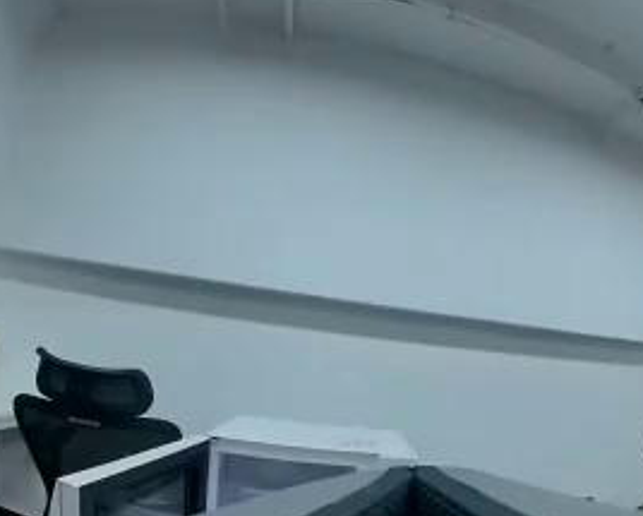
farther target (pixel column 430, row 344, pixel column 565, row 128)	pixel column 565, row 128
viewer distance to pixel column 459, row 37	1.93 m
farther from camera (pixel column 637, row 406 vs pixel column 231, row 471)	pixel column 637, row 406
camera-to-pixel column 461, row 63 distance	2.10 m
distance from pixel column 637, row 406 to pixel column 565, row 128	2.02 m
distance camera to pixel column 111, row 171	1.90 m
